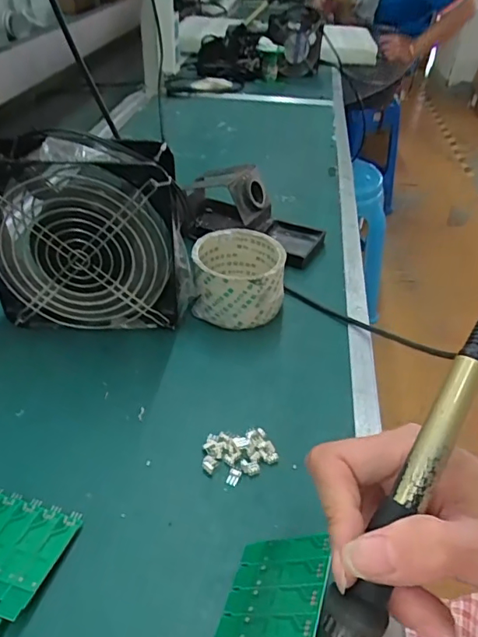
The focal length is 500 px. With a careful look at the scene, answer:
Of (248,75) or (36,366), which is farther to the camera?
(248,75)

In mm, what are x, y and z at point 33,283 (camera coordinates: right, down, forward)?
(-169, -29, 414)

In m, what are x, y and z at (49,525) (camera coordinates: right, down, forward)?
(-0.112, 0.122, 0.290)

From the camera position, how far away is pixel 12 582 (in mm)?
258

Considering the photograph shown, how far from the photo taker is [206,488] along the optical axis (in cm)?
32.1

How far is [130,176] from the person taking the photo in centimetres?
36.6

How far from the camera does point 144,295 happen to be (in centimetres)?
42.2

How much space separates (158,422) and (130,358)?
0.261ft

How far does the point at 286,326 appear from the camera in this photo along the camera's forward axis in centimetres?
46.6

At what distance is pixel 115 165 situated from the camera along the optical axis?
36.2 centimetres

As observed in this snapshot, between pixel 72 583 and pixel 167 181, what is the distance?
10.46 inches

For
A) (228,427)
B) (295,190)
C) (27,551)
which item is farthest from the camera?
(295,190)

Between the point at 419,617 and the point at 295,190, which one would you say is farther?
the point at 295,190

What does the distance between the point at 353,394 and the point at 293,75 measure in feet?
3.49

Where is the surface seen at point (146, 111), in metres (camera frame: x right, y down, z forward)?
(-0.178, -0.399, 0.981)

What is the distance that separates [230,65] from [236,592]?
1227 millimetres

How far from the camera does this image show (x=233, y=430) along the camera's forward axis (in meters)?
0.36

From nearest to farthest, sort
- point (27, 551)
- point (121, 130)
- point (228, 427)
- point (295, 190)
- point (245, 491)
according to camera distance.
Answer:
point (27, 551) → point (245, 491) → point (228, 427) → point (295, 190) → point (121, 130)

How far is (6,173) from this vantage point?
36.2cm

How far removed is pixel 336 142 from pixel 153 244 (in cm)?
56.6

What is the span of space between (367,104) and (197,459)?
6.679ft

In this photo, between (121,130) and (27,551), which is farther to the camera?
(121,130)

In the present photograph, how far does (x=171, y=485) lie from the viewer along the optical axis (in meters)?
0.32
